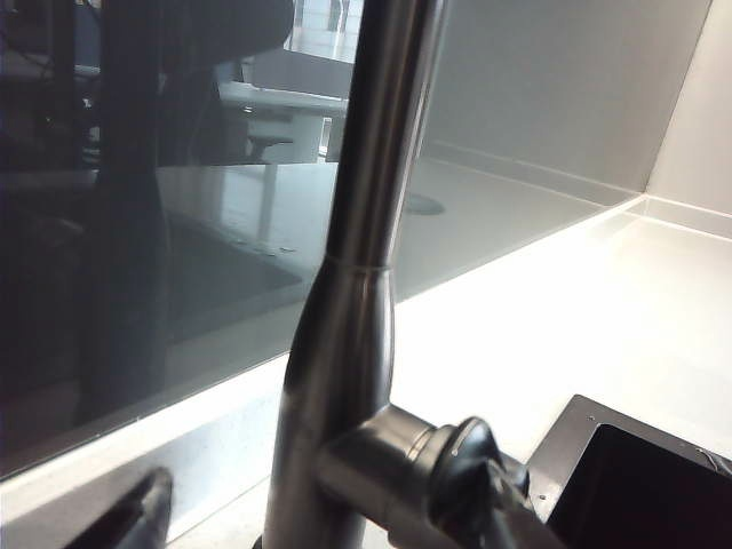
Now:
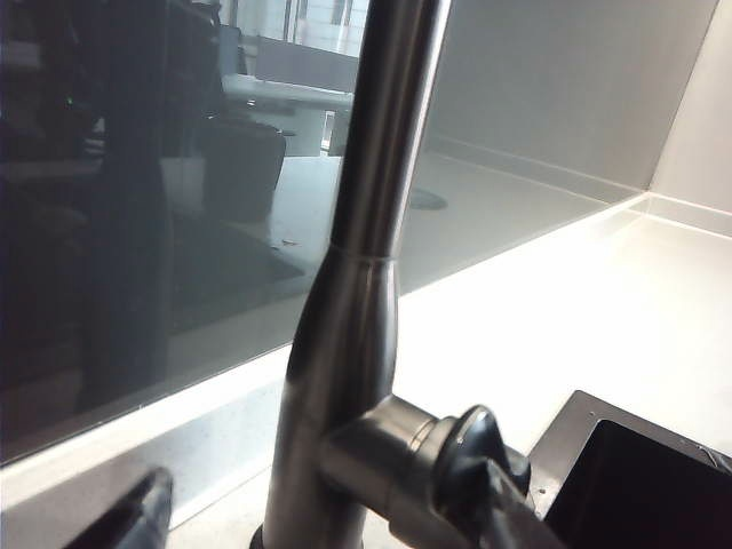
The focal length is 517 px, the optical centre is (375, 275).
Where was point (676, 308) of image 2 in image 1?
[674, 310]
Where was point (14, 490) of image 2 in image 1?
[12, 503]
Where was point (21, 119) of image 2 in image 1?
[16, 133]
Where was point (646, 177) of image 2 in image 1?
[643, 180]
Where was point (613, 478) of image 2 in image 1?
[614, 482]
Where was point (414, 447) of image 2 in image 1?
[412, 457]
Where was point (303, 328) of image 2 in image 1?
[300, 338]
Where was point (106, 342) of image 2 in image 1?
[104, 353]
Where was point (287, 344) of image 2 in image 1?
[285, 353]
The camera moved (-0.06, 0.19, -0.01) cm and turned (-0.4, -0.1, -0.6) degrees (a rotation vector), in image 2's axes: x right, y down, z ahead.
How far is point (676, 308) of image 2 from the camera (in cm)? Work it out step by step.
In image 1: (674, 310)
Lens distortion: small
Corrected for the turn = (674, 310) rotated by (0.4, 0.1, 0.6) degrees = (675, 310)
Parallax in y = 310 − 308 = 2 px, too small to triangulate
Depth ≈ 62.5 cm
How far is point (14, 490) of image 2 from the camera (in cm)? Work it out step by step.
In image 1: (12, 503)
Lens distortion: small
Corrected for the turn = (12, 503) rotated by (0.4, 0.1, 0.6) degrees = (12, 495)
Parallax in y = 495 − 490 = 5 px, too small to triangulate
Depth ≈ 17.3 cm
